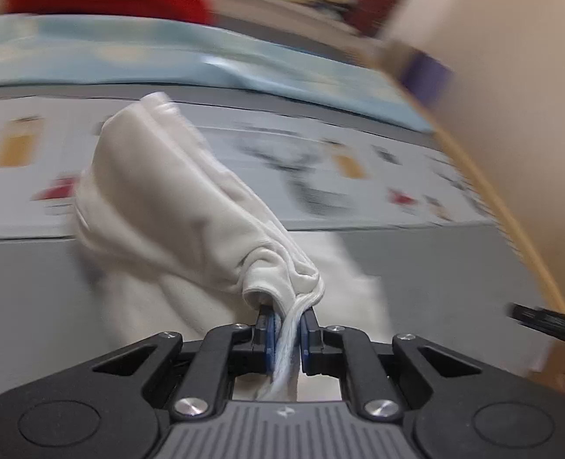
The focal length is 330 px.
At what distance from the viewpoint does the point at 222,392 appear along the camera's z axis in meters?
0.067

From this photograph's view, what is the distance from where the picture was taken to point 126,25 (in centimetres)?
58.0

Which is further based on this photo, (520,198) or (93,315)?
(520,198)

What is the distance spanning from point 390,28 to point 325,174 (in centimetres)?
125.2

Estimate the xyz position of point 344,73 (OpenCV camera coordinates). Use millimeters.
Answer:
(204, -522, 985)

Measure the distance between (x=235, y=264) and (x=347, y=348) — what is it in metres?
0.087

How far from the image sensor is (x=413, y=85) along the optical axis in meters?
1.334

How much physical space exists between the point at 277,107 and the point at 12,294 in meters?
0.622

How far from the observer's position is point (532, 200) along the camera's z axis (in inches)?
39.97

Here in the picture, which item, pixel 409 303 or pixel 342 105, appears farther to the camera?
pixel 342 105

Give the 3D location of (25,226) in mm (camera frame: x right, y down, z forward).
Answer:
(-291, -5, 283)

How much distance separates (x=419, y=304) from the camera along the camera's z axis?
458 mm

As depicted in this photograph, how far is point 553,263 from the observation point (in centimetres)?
92.6

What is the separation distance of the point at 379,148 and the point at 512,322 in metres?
0.521

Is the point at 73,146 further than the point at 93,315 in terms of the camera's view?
Yes

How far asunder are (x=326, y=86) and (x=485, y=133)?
821mm

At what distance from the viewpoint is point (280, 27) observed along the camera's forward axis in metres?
1.222

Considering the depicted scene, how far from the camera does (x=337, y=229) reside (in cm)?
49.4

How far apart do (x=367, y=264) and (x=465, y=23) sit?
59.16 inches

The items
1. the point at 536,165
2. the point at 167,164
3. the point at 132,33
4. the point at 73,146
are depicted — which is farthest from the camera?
the point at 536,165

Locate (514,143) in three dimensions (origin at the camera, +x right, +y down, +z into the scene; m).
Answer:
(0.968, -0.366, 1.071)

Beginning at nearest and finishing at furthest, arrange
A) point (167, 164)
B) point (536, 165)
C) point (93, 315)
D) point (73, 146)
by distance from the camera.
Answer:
point (167, 164) → point (93, 315) → point (73, 146) → point (536, 165)

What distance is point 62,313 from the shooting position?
25.0 cm
